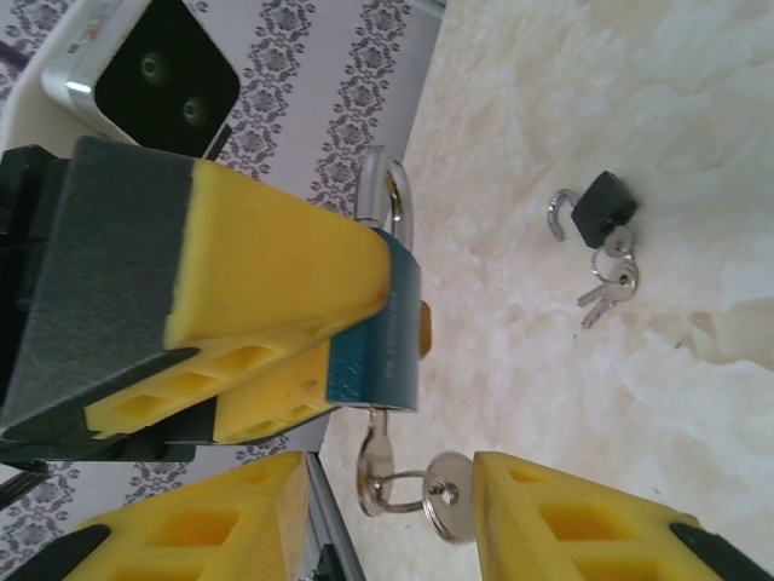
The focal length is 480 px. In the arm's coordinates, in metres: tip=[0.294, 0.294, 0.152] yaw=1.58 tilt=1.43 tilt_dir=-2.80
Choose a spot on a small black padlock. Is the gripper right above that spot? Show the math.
Small black padlock: at (601, 206)
Spot straight below the gripper: (390, 475)
Gap right in the image ~ -0.006 m (as if seen from straight overhead; perspective puts the point's pixel right of the landing spot)
Gap up in the image ~ 0.164 m
Image right, in the arm's axes = (cos(yaw), sin(yaw)) = (cos(1.58), sin(1.58)) = (-0.009, 1.000)
Image up, in the arm's axes = (-sin(yaw), cos(yaw)) = (-1.000, -0.009)
Move = gap right * image right + gap up * image up = -0.006 * (-0.009, 1.000) + 0.164 * (-1.000, -0.009) = (-0.164, -0.007) m
New position = tip + move = (0.294, 0.294) + (-0.164, -0.007) = (0.130, 0.287) m
Distance to move = sqrt((-0.164)**2 + (-0.007)**2) = 0.164 m
Lined up (within 0.02 m)? 0.164 >= 0.02, so no
